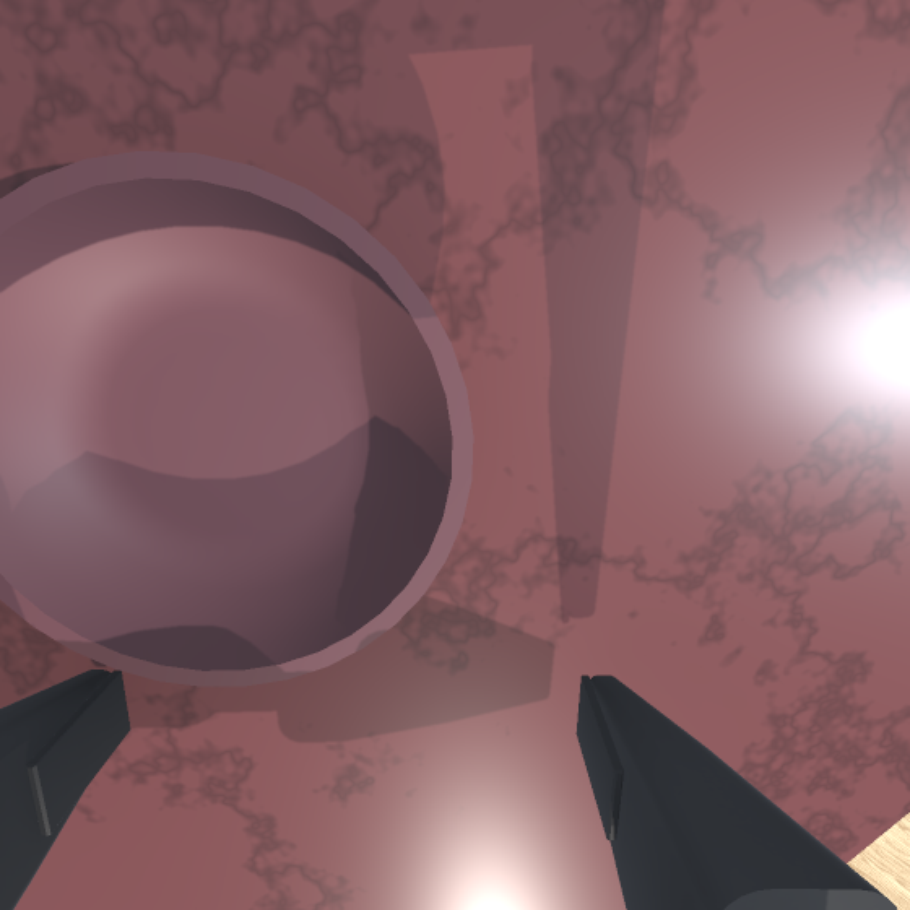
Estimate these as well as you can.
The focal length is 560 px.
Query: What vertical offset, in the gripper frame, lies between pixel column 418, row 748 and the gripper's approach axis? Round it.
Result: down: 2 cm
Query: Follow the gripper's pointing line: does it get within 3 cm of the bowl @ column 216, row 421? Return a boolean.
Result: false
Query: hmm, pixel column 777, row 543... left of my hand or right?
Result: right
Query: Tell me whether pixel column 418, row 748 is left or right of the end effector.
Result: right
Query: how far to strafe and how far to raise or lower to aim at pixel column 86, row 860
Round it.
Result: left: 6 cm; down: 4 cm
